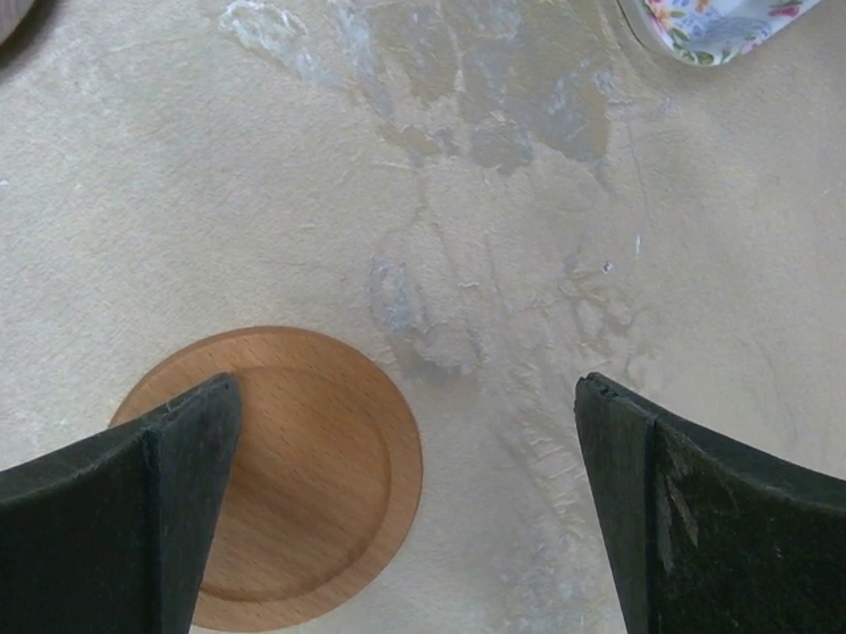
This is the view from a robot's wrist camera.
The floral tray seen at 703,32, when compared with the smooth tan coaster seen at 321,498 in the photo, sits on the right.
Vertical direction in the photo, the smooth tan coaster seen at 321,498 to the floral tray seen at 703,32: up.
